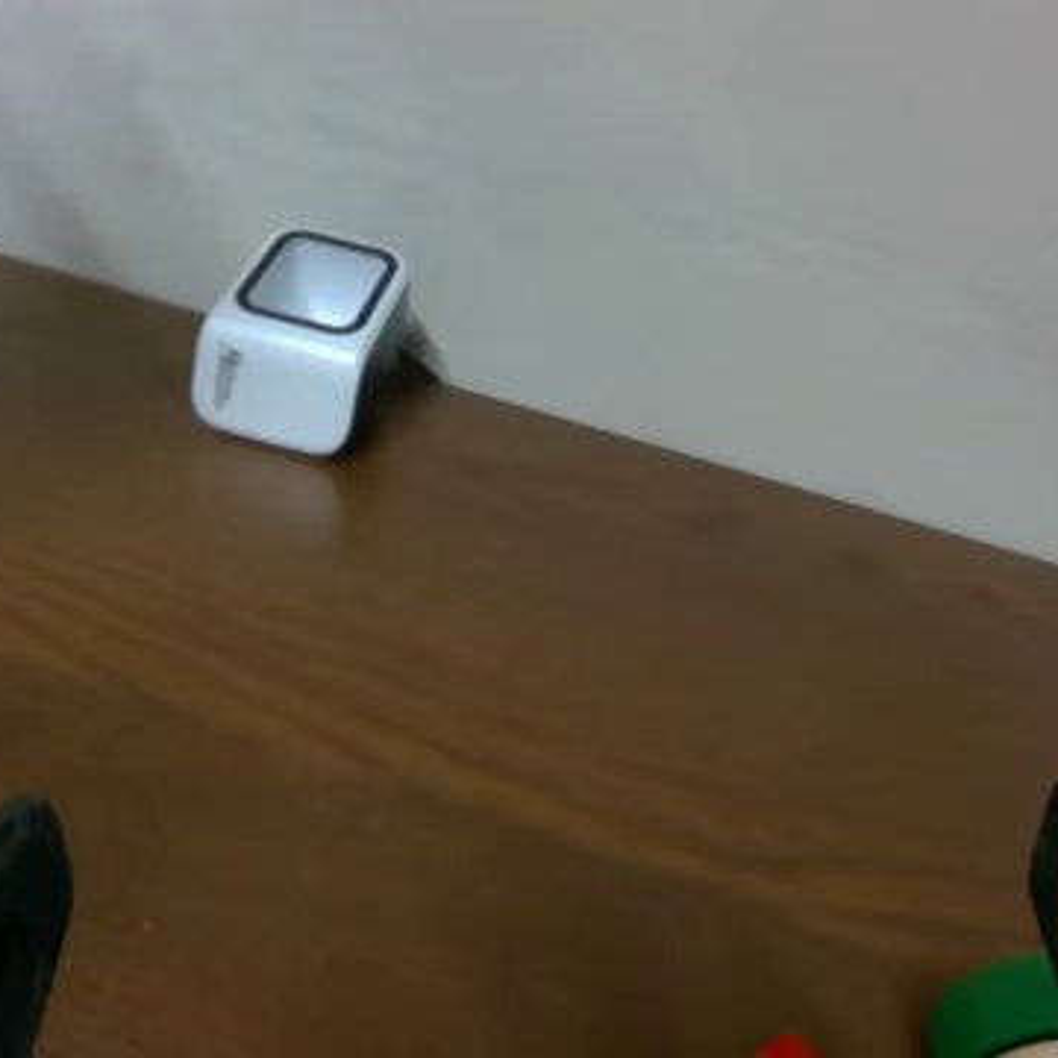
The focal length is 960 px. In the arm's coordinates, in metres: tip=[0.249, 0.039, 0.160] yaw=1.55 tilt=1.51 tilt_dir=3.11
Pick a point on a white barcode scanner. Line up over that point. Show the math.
White barcode scanner: at (304, 327)
Where the gripper would land: below the picture
Offset right in the picture ≈ -0.109 m
Offset up in the picture ≈ 0.411 m
Picture right, in the arm's axes = (cos(yaw), sin(yaw)) = (cos(1.55), sin(1.55)) = (0.021, 1.000)
Picture up, in the arm's axes = (-sin(yaw), cos(yaw)) = (-1.000, 0.021)
Move = offset right × picture right + offset up × picture up = -0.109 × (0.021, 1.000) + 0.411 × (-1.000, 0.021) = (-0.413, -0.100) m
Goal = tip + move = (0.249, 0.039) + (-0.413, -0.100) = (-0.164, -0.061) m
Length of the move = √((-0.413)² + (-0.100)²) = 0.425 m
Lined up already (within 0.02 m)? 0.425 ≥ 0.02, so no
